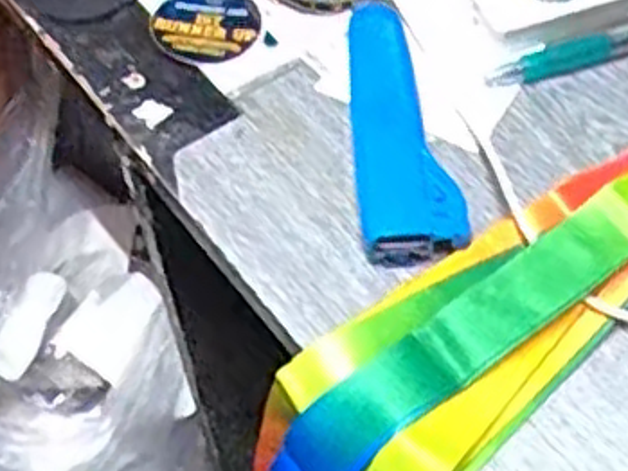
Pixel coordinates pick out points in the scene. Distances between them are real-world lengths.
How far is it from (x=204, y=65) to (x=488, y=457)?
214 millimetres

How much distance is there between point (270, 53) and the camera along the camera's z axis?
0.473m

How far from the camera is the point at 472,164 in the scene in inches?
16.94

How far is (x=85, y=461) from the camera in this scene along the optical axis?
0.655m

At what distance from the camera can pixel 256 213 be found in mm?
421

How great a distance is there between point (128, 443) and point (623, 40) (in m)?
0.367

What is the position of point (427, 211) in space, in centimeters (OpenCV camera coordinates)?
(4.2, -0.9, 39.5)

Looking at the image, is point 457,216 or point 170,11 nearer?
point 457,216

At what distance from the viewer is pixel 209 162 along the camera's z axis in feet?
1.430

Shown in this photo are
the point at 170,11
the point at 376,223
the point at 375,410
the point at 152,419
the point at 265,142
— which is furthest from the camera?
the point at 152,419

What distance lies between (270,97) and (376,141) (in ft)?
0.195

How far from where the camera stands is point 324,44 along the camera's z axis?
0.468 metres

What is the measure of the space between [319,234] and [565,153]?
4.22 inches

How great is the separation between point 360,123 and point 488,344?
112 millimetres

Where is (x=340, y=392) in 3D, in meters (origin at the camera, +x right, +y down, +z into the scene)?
(0.009, 0.053, 0.362)

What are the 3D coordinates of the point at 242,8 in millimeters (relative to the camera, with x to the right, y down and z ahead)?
(-32, -102, 489)

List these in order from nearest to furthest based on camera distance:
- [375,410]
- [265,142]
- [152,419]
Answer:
[375,410]
[265,142]
[152,419]

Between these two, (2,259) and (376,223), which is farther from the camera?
(2,259)

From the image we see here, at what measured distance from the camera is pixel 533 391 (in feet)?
1.208

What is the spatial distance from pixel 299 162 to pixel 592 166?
0.384 feet

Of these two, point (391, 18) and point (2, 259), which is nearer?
point (391, 18)

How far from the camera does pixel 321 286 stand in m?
0.399

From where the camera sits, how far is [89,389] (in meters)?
0.701
